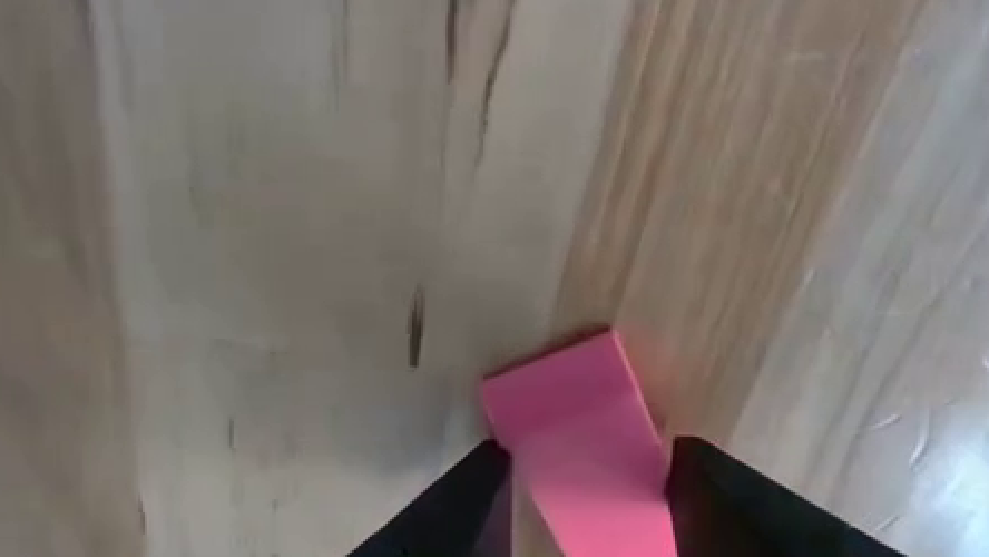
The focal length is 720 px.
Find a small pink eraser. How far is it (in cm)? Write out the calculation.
Pixel: (566, 408)
Edges: (537, 505), (664, 451)
Span in the image = √((664 − 537)² + (505 − 451)²) = 138 px
Real span ≈ 2.1 cm
Distance from the camera = focal length × real span ÷ span in the image = 720 × 2.1 ÷ 138 = 11.0 cm
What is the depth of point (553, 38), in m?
0.08
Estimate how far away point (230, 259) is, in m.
0.09
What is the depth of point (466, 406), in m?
0.10
